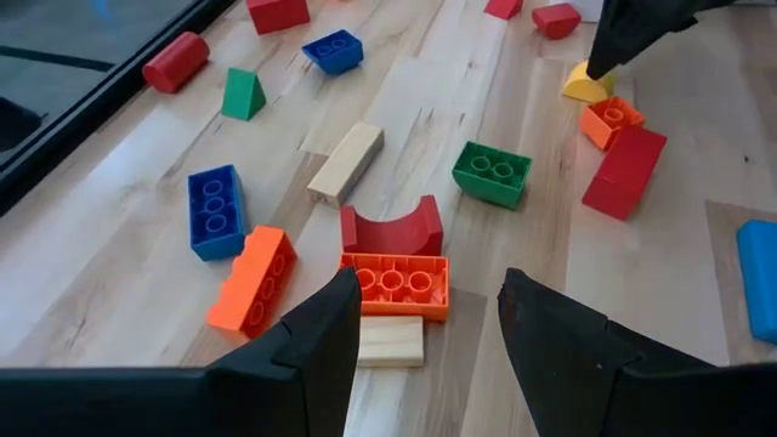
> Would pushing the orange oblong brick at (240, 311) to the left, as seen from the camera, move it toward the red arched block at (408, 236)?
no
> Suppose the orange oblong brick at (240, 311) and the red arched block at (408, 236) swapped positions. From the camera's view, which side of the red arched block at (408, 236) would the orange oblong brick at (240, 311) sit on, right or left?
right
